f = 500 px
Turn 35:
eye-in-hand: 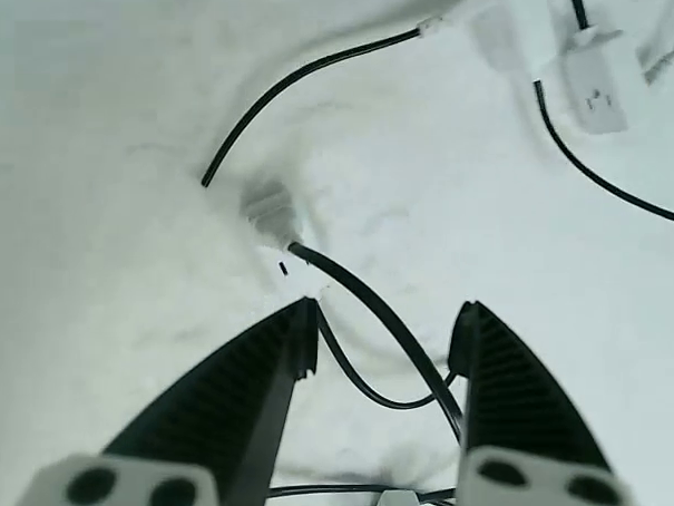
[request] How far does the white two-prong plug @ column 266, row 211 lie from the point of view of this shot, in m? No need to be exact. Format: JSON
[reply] {"result_m": 0.25}
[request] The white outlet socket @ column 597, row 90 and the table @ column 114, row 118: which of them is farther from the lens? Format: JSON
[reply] {"result": "white outlet socket"}
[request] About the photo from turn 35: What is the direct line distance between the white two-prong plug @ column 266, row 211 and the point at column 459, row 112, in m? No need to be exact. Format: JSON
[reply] {"result_m": 0.11}
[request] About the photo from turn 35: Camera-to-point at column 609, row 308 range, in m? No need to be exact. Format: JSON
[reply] {"result_m": 0.32}
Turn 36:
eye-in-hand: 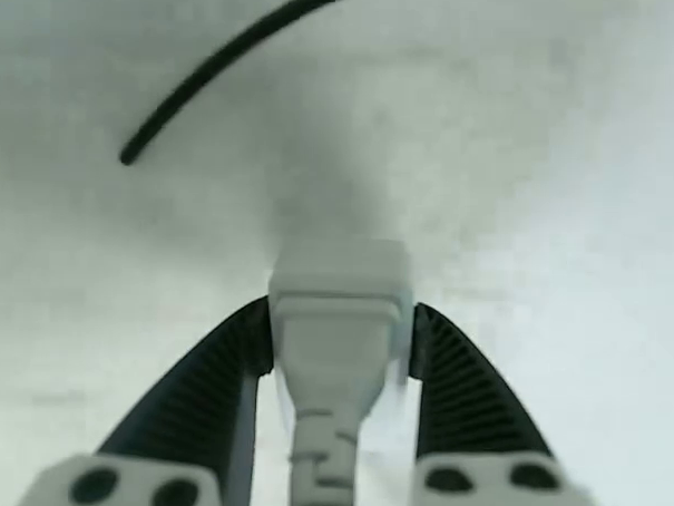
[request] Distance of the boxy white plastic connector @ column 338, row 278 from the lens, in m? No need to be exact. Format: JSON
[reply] {"result_m": 0.11}
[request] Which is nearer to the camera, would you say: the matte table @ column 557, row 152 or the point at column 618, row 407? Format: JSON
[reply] {"result": "matte table @ column 557, row 152"}
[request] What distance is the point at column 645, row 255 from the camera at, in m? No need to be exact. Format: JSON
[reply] {"result_m": 0.14}
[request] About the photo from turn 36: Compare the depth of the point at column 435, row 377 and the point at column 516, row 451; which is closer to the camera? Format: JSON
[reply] {"result": "point at column 516, row 451"}
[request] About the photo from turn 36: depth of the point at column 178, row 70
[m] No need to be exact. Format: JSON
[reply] {"result_m": 0.11}
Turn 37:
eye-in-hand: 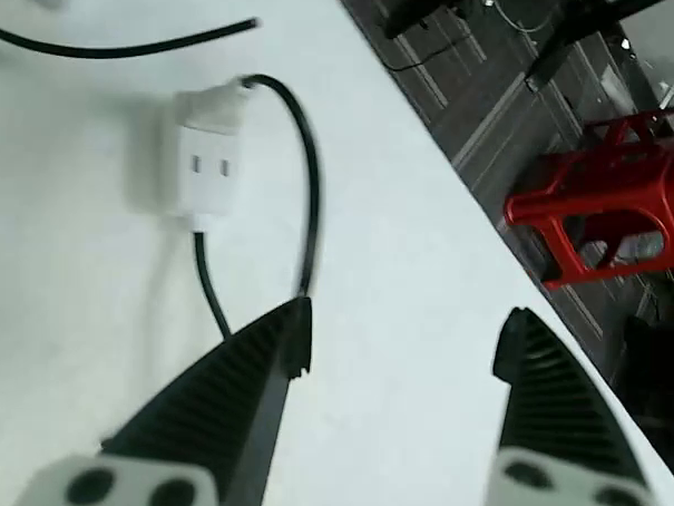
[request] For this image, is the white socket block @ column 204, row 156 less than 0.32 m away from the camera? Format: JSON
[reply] {"result": true}
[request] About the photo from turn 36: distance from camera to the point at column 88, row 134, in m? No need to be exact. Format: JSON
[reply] {"result_m": 0.11}
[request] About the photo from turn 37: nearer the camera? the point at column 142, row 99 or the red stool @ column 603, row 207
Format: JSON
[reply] {"result": "point at column 142, row 99"}
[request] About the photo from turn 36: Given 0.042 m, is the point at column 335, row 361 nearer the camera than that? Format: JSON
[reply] {"result": false}
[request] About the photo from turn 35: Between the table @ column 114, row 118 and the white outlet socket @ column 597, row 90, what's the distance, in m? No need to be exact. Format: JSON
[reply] {"result_m": 0.24}
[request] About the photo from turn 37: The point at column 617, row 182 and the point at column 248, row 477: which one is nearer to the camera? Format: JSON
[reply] {"result": "point at column 248, row 477"}
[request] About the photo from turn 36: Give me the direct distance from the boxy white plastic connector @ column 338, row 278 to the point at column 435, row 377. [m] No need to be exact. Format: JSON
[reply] {"result_m": 0.03}
